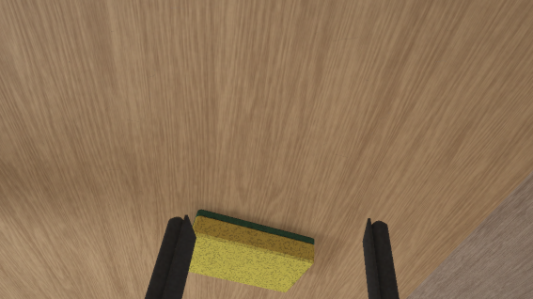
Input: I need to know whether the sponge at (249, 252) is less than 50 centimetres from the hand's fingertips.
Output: yes
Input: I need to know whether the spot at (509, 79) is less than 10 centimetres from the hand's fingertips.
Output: no
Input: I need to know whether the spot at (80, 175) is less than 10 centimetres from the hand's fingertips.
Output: no
